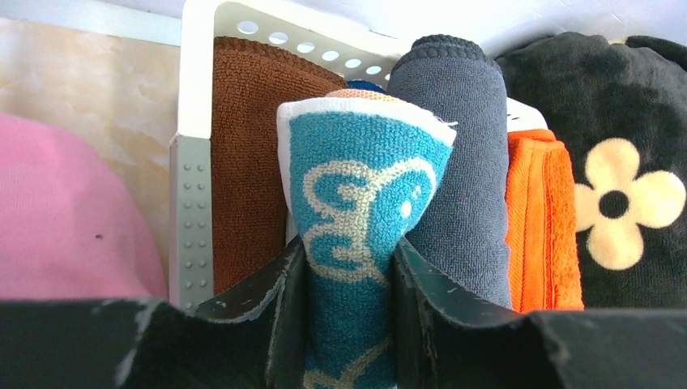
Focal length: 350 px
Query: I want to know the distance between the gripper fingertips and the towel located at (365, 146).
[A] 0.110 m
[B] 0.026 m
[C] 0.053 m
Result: [C]
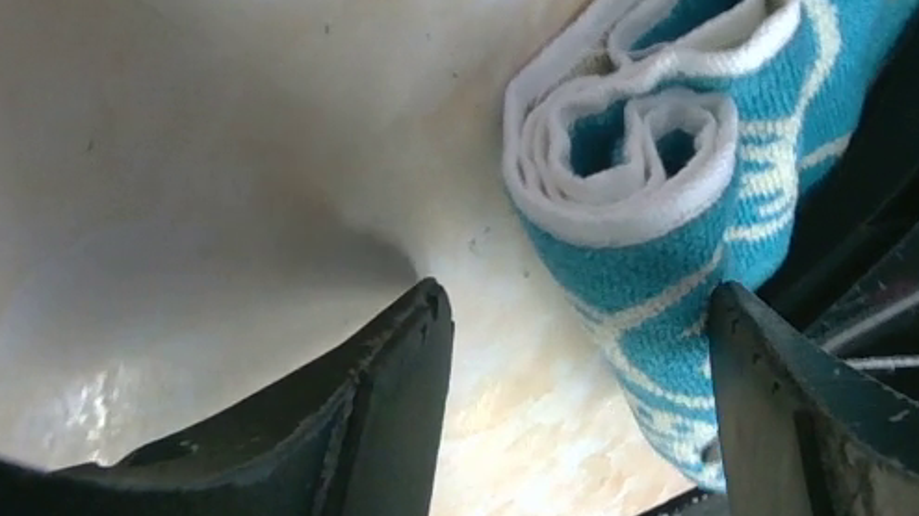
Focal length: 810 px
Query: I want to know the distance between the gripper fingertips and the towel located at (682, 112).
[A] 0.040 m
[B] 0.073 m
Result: [A]
